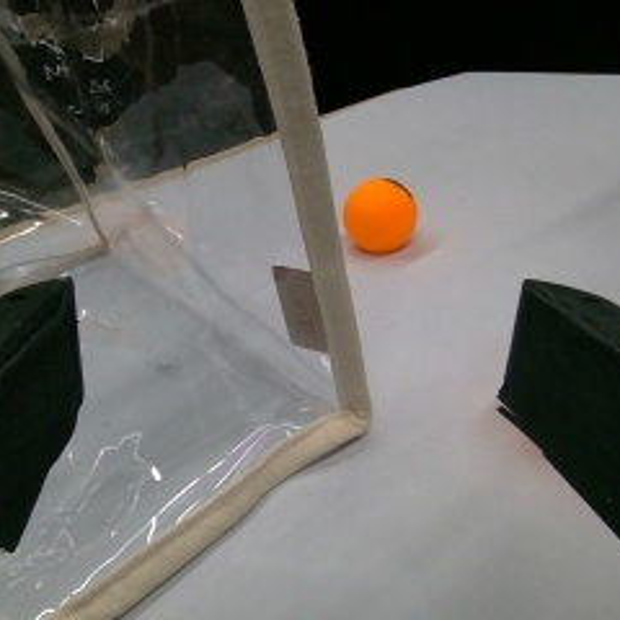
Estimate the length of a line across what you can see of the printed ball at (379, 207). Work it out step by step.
Real size ≈ 4.1 cm
Opposite edges: (379, 176), (379, 254)
Size in the image = 254 − 176 = 78 px
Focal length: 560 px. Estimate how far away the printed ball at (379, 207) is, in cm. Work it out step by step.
Depth = focal length × real size / size in the image = 560 × 4.1 / 78 = 29.4 cm
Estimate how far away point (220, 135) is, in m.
0.18
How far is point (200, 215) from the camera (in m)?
0.24
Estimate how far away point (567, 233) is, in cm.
29.8
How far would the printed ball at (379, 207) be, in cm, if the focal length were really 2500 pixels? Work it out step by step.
Depth = focal length × real size / size in the image = 2500 × 4.1 / 78 = 131.4 cm
